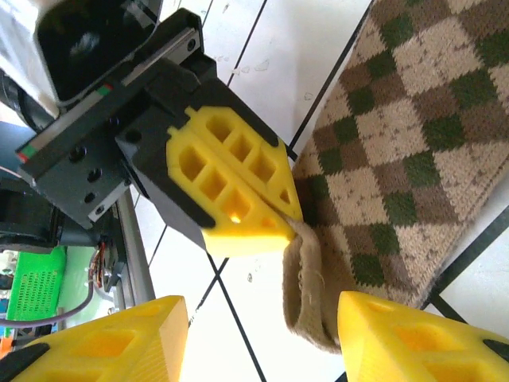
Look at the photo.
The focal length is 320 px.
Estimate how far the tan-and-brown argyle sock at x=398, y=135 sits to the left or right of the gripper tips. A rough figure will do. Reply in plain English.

For the tan-and-brown argyle sock at x=398, y=135: 51mm to the right.

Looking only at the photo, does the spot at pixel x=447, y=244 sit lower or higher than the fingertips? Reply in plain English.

In the photo, the spot at pixel x=447, y=244 appears higher than the fingertips.

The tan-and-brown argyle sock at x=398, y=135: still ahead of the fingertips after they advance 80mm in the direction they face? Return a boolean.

false

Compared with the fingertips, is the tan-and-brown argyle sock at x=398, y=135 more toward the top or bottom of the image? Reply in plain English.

The tan-and-brown argyle sock at x=398, y=135 is nearer the top of the image than the fingertips.

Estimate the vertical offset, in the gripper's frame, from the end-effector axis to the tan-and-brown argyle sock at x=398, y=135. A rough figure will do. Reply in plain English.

A correction of 40mm up.

